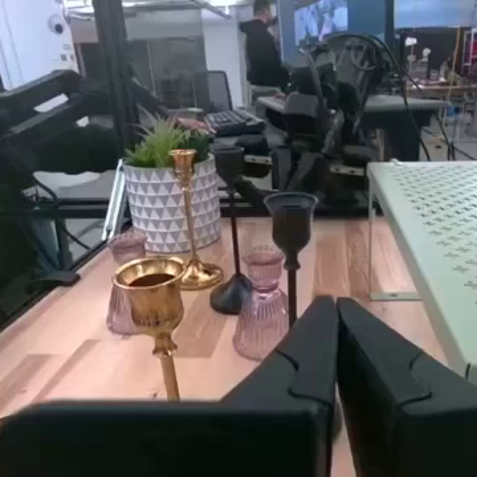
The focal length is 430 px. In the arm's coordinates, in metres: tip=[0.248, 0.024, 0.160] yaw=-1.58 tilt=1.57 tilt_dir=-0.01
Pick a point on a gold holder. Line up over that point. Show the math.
Gold holder: at (153, 297)
Going straight down, the gripper lands at: (335, 400)
Error right in the image ~ -0.076 m
Error up in the image ~ 0.075 m
Image right, in the arm's axes = (cos(yaw), sin(yaw)) = (cos(-1.58), sin(-1.58)) = (-0.009, -1.000)
Image up, in the arm's axes = (-sin(yaw), cos(yaw)) = (1.000, -0.009)
Move = error right * image right + error up * image up = -0.076 * (-0.009, -1.000) + 0.075 * (1.000, -0.009) = (0.076, 0.075) m
New position = tip + move = (0.248, 0.024) + (0.076, 0.075) = (0.324, 0.099) m
Distance to move = sqrt(0.076**2 + 0.075**2) = 0.107 m
Lined up to begin with (within 0.02 m)? 0.107 >= 0.02, so no
